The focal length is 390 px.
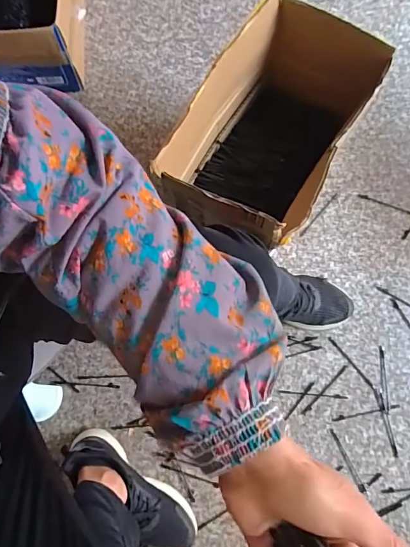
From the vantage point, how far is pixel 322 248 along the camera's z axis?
76.5 cm

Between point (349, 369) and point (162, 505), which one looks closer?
point (162, 505)

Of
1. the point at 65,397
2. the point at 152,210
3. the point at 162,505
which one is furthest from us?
the point at 65,397

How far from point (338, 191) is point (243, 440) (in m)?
0.66

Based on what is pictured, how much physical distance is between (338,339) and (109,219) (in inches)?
23.37

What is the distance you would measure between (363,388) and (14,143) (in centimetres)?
69.1

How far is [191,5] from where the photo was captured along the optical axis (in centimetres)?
85.9

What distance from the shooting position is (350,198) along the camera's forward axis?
2.584 feet

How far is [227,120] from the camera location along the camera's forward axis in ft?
2.08

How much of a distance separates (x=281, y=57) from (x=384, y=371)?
555 mm

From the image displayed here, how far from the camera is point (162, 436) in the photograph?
0.25m

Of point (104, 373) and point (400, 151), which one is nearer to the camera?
point (104, 373)

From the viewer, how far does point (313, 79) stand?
1.998ft

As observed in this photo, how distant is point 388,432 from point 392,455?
0.04 meters

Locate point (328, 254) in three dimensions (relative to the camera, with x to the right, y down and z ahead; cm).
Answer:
(23.2, -3.6, 76.3)

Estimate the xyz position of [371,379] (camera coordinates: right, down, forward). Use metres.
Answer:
(0.293, 0.190, 0.717)

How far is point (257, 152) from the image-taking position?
0.64 m

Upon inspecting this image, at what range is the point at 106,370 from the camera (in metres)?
0.71

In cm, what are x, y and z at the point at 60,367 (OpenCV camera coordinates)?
(-26.7, 17.3, 70.8)

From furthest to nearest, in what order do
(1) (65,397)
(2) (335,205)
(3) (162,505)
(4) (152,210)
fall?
(2) (335,205), (1) (65,397), (3) (162,505), (4) (152,210)

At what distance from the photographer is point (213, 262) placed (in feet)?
0.86

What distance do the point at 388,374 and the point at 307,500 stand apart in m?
0.56

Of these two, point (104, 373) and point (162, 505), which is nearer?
point (162, 505)
